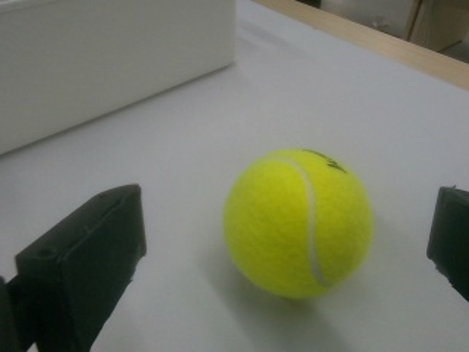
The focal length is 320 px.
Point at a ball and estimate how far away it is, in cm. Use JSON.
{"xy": [298, 220], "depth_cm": 11.7}
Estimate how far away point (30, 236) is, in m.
0.18
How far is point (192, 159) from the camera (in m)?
0.23
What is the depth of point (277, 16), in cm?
41.0
